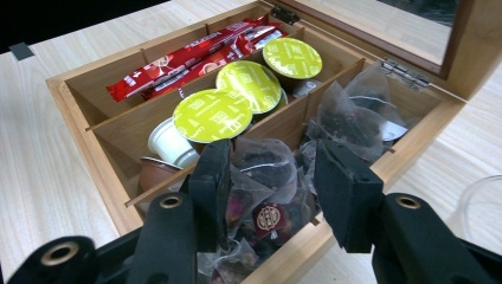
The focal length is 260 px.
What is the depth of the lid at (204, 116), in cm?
17.0
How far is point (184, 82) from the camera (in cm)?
21.1
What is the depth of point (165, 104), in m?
0.196
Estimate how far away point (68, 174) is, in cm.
23.8
